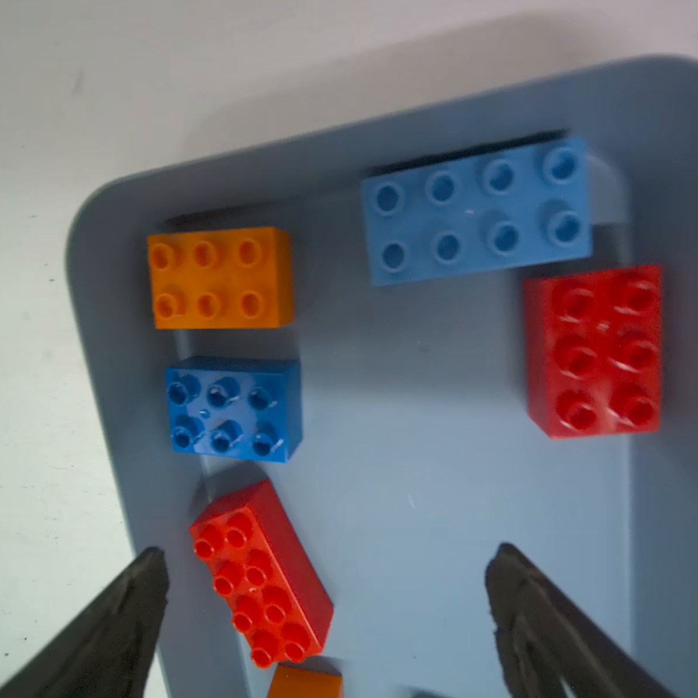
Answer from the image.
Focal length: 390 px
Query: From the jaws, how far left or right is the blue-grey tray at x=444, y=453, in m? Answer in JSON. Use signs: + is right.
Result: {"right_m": 0.045}
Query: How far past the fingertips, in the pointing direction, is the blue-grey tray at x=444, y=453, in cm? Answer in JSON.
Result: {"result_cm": 5.7}
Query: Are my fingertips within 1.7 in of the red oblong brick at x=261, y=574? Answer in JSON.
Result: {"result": false}
